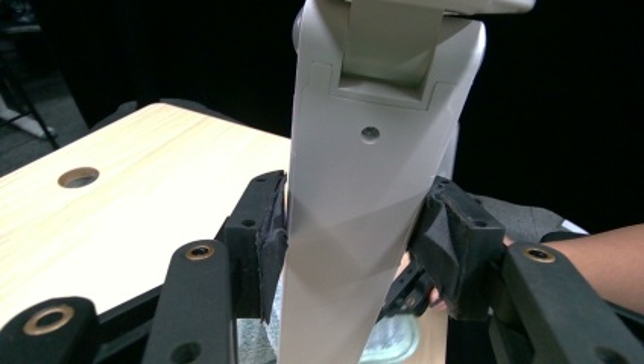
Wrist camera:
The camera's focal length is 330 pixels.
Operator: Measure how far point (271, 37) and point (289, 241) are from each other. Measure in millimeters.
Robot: about 1233 millimeters
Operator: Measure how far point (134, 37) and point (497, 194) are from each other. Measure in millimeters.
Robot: about 1609 millimeters
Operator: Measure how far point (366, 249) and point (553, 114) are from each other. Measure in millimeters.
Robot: about 1166 millimeters
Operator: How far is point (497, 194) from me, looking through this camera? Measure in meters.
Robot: about 1.252 meters
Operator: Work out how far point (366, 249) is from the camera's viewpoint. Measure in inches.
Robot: about 3.9 inches
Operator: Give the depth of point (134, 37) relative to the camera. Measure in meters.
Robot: about 1.382 meters
